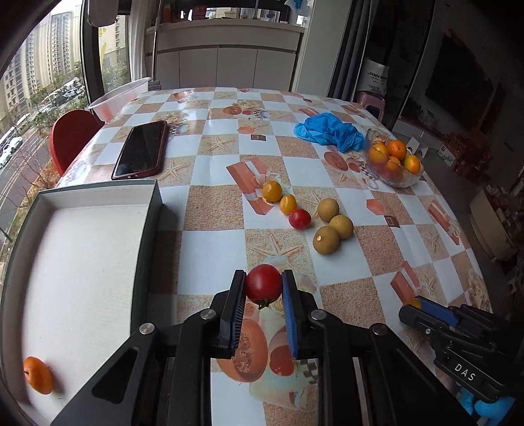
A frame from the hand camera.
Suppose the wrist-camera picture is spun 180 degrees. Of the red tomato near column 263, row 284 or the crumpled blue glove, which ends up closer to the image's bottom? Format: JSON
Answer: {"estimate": "the crumpled blue glove"}
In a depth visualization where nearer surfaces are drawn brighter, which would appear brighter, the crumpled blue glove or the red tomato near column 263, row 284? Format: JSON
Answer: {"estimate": "the red tomato"}
